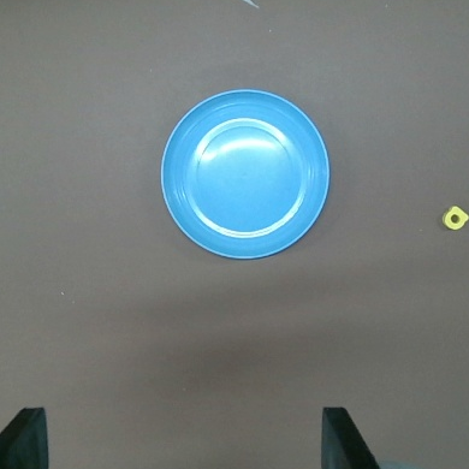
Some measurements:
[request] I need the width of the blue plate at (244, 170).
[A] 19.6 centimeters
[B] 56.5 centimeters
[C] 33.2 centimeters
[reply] A
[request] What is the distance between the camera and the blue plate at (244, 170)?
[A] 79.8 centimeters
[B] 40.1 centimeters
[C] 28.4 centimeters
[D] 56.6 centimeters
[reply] D
